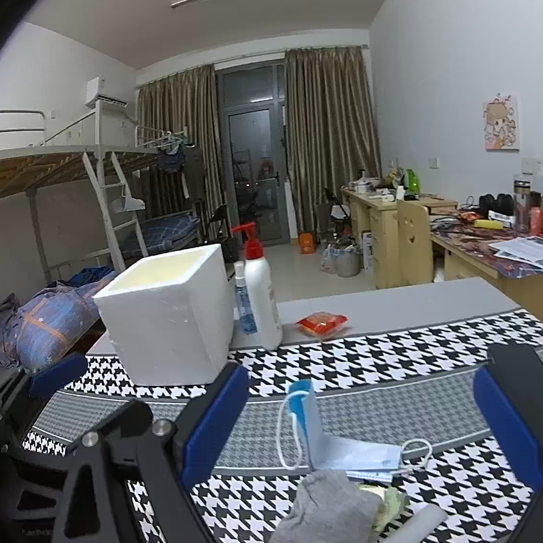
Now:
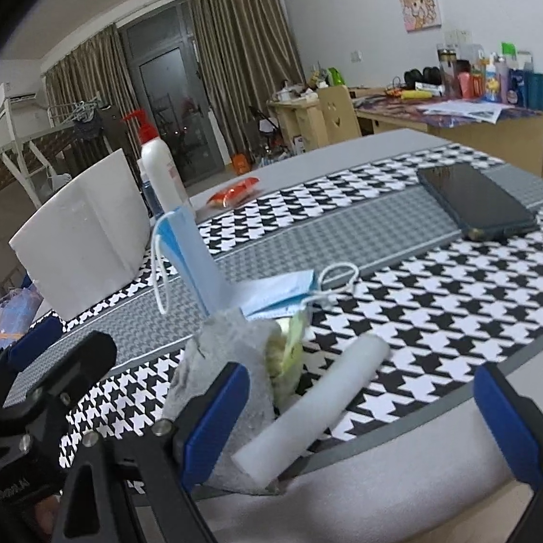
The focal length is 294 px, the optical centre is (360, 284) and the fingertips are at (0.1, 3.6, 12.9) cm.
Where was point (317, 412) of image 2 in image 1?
out of view
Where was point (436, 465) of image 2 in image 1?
out of view
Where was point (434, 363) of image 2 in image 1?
[472, 527]
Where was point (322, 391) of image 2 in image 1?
[398, 539]
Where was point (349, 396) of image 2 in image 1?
out of view
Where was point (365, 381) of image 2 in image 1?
[426, 534]
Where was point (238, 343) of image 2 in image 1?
[352, 507]
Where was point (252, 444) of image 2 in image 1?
out of view
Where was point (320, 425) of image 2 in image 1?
out of view
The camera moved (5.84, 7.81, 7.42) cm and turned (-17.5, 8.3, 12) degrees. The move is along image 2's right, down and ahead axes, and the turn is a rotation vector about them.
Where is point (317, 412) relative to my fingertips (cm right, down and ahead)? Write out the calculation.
Same point in image 1: out of view, so can't triangulate
Estimated depth: about 14.0 cm
Right of the camera: about -2.2 cm
Down from the camera: about 6.6 cm
From the fingertips = (right, down, depth) - fingertips = (-2.2, 6.6, 14.0) - (0.1, 3.6, 12.9) = (-2.3, 3.0, 1.1) cm
Would closing now pinch that exact spot? no
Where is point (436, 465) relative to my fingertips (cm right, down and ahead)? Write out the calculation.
Same point in image 1: out of view, so can't triangulate
Estimated depth: about 12.0 cm
Right of the camera: about 3.8 cm
Down from the camera: about 8.8 cm
From the fingertips = (right, down, depth) - fingertips = (3.8, 8.8, 12.0) - (0.1, 3.6, 12.9) = (3.7, 5.2, -0.9) cm
Would closing now pinch that exact spot? no
